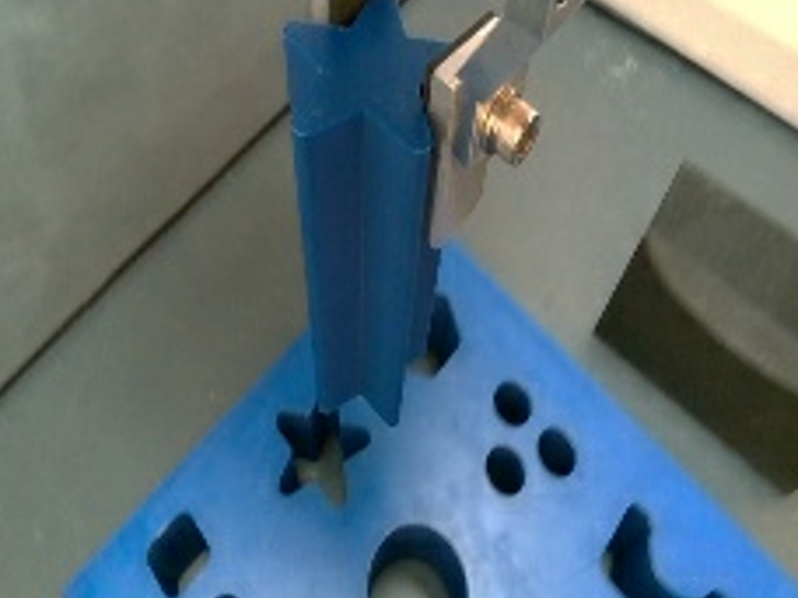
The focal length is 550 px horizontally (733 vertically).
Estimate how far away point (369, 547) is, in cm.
24.1
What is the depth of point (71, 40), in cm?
33.4
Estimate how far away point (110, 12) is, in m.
0.35
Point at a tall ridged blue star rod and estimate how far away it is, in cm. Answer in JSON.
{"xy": [362, 141], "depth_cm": 11.9}
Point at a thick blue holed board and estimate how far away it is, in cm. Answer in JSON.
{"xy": [572, 540], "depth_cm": 24.2}
